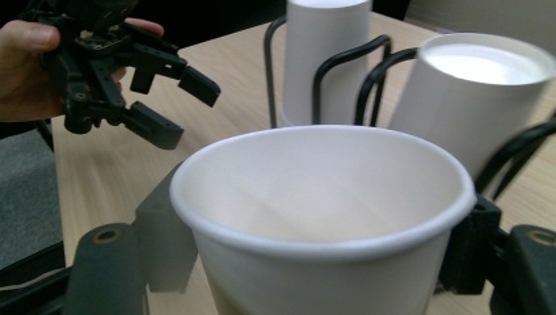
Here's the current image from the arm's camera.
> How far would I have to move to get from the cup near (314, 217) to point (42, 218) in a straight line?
I get 52.1 in.
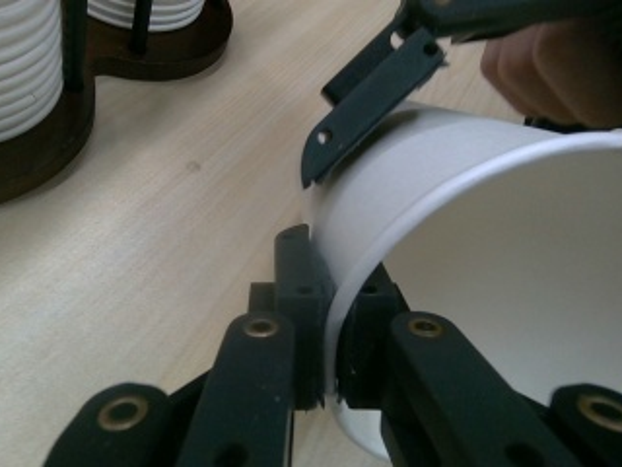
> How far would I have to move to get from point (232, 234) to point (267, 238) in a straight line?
I get 0.6 in.
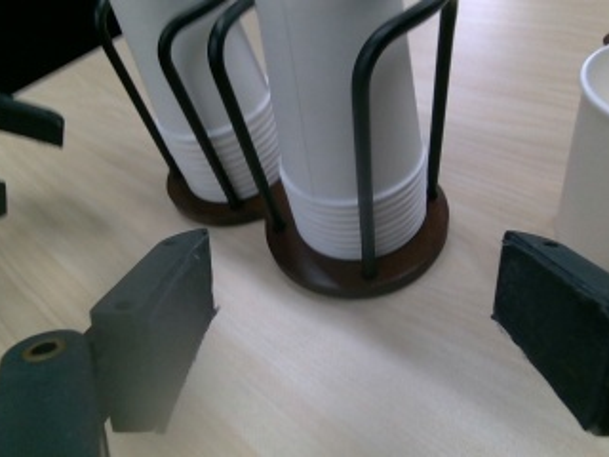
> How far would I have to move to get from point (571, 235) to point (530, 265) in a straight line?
I get 6.0 in.
